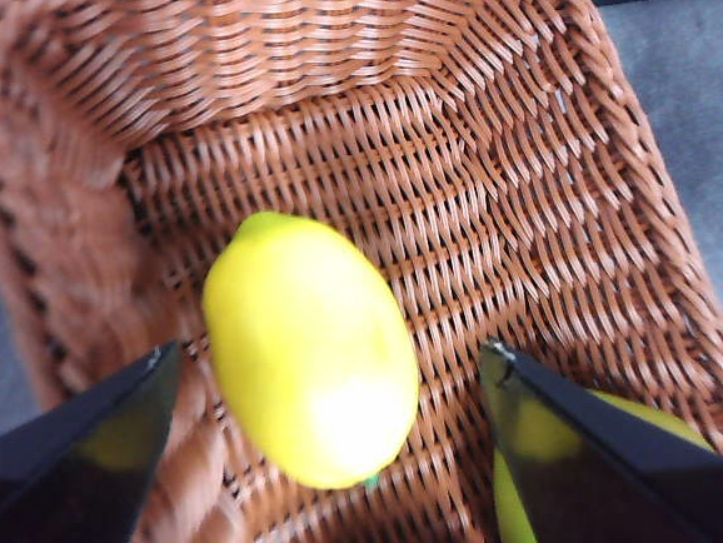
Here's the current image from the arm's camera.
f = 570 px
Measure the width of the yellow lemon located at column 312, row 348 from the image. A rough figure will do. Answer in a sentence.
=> The width of the yellow lemon located at column 312, row 348 is 6 centimeters.
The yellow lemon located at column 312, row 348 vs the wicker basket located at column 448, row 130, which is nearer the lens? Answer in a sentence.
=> In this photo, of the yellow lemon located at column 312, row 348 and the wicker basket located at column 448, row 130, the one closer to the camera is the yellow lemon.
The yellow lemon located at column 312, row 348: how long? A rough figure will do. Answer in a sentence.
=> The overall length of the yellow lemon located at column 312, row 348 works out to 8 centimeters.
